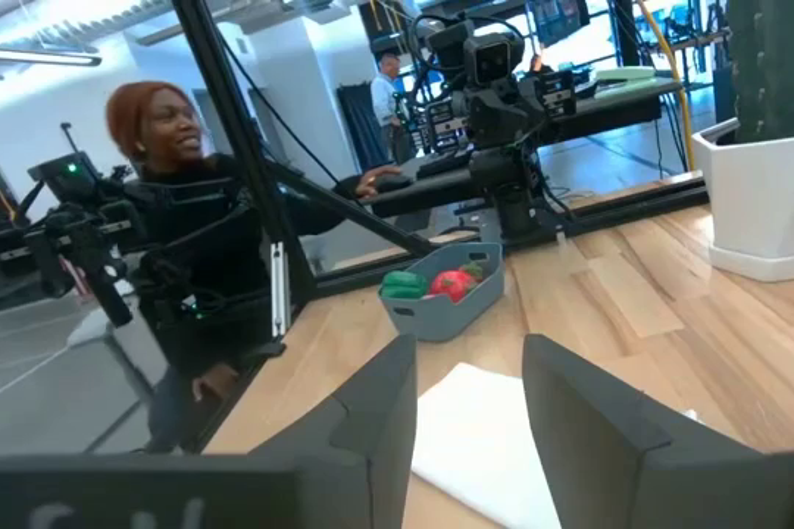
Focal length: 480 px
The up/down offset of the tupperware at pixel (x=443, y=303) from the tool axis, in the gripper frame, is 6 in down.
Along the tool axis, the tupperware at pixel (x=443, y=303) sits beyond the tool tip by 14 in.
